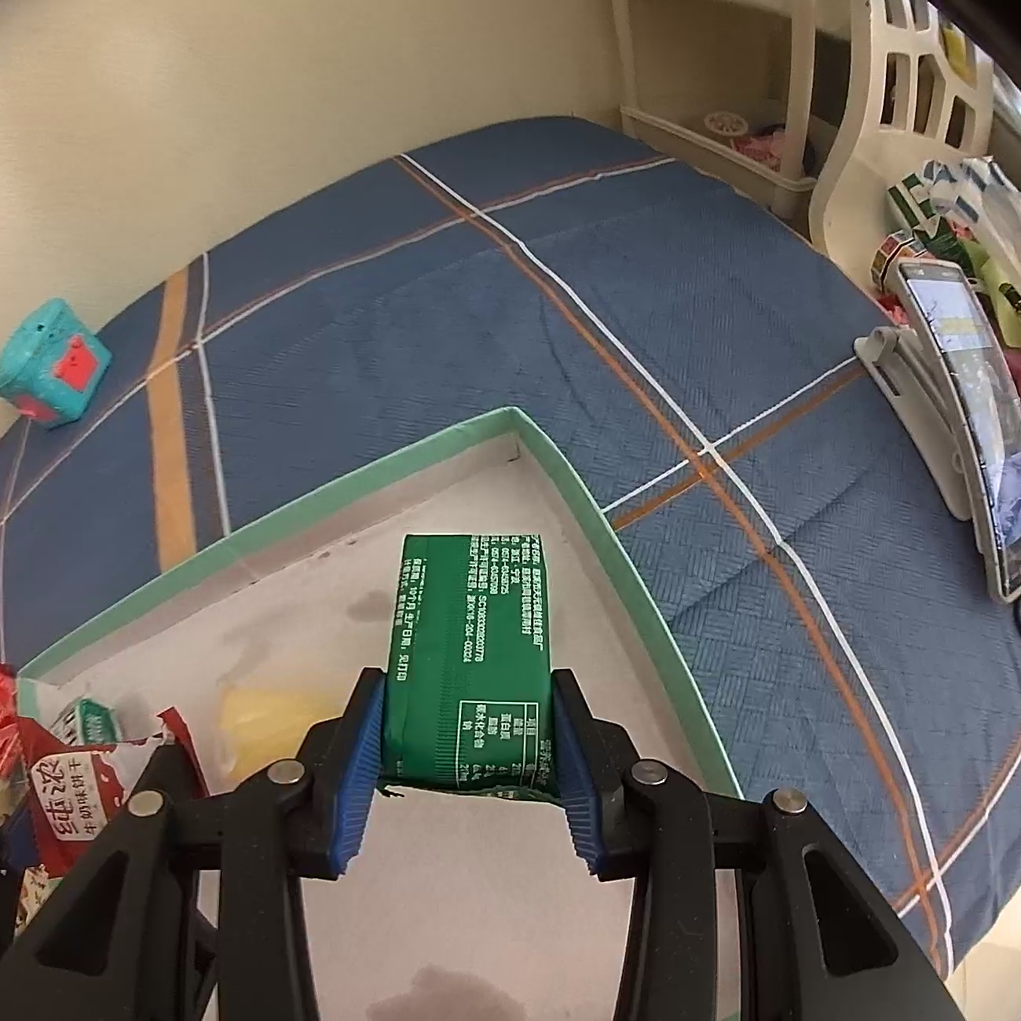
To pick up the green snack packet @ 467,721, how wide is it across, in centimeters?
Approximately 3.9 centimeters
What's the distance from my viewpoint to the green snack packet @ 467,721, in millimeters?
Approximately 106 millimeters
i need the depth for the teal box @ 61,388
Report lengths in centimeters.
Approximately 26.2 centimeters
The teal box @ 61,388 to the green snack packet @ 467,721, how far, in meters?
Approximately 0.385 meters
